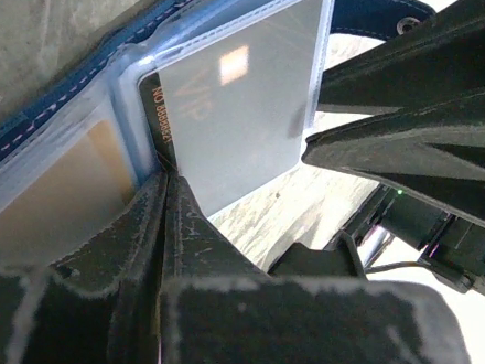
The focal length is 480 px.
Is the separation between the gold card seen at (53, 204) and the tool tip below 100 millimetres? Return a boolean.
true
